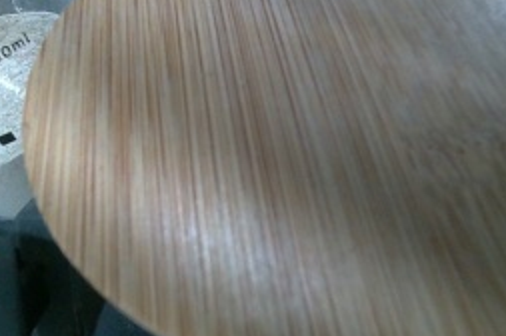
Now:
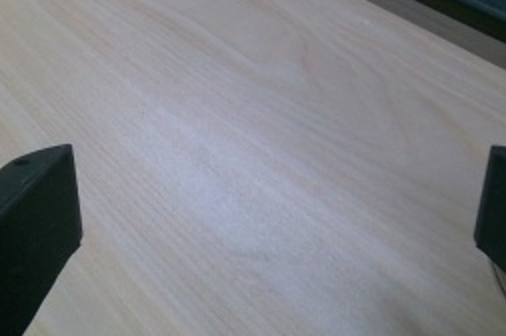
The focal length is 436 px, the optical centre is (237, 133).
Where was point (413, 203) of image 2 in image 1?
out of view
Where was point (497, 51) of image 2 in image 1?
out of view
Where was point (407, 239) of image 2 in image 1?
out of view
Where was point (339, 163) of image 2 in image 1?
out of view
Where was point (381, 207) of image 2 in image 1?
out of view
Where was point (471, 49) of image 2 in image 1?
out of view
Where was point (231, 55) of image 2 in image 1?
out of view
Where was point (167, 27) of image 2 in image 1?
out of view
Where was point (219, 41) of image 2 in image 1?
out of view
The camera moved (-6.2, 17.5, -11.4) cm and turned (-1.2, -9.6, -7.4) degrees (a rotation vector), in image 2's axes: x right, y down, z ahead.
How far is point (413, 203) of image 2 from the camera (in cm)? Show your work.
Match in image 1: out of view, so can't triangulate
Depth by eye ~ 14.8 cm
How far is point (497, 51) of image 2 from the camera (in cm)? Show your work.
Match in image 1: out of view, so can't triangulate
Depth by eye ~ 18.1 cm
